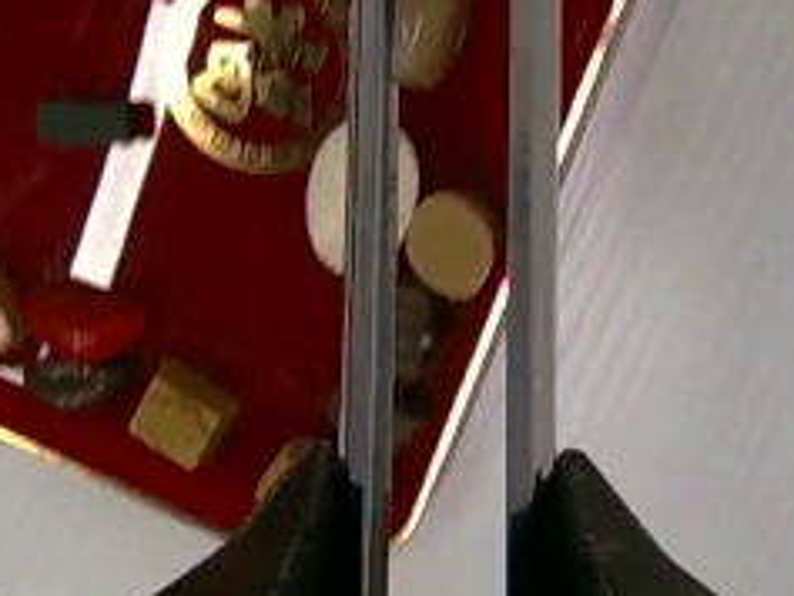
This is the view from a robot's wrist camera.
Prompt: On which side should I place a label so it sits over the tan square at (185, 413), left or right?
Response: Left.

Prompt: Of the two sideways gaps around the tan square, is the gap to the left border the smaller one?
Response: Yes.

